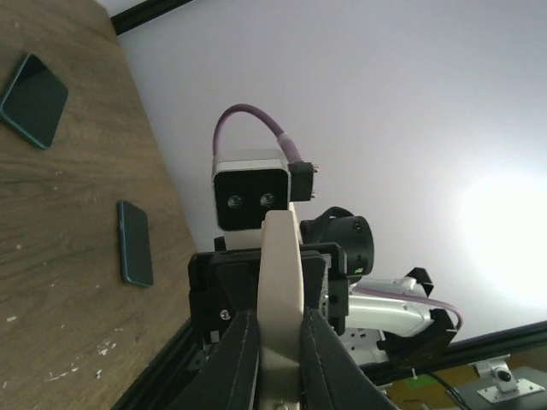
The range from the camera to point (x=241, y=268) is nineteen centimetres.
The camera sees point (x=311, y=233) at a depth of twenty-nine centimetres.
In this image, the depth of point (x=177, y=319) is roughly sixty-two centimetres.
